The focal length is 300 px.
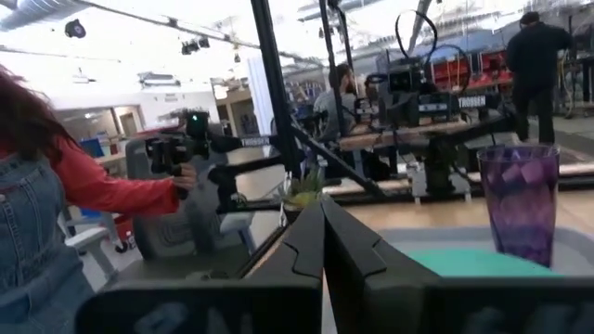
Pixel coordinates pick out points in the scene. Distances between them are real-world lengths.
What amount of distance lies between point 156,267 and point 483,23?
200.72 inches

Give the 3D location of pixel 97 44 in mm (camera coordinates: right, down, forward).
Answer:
(-3033, -1872, 4503)

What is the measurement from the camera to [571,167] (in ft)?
2.37

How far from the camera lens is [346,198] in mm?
814

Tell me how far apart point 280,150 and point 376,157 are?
1565 mm

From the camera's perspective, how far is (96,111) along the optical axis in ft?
14.75

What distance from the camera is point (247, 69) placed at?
202.85 inches

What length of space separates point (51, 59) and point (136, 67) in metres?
1.10

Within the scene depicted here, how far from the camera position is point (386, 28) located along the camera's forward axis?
4710 mm

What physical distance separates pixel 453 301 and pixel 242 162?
947 millimetres

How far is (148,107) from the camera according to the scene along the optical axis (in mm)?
4887

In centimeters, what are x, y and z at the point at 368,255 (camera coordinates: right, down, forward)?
(1.6, 2.0, 6.8)

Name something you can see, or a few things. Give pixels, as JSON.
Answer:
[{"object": "red sleeve", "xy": [103, 189]}]

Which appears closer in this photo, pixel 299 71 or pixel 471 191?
pixel 471 191

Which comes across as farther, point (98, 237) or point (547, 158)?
point (98, 237)

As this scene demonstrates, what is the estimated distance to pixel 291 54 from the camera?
502.7 centimetres

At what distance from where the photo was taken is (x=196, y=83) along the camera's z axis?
5145 mm

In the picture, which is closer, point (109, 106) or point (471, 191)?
point (471, 191)
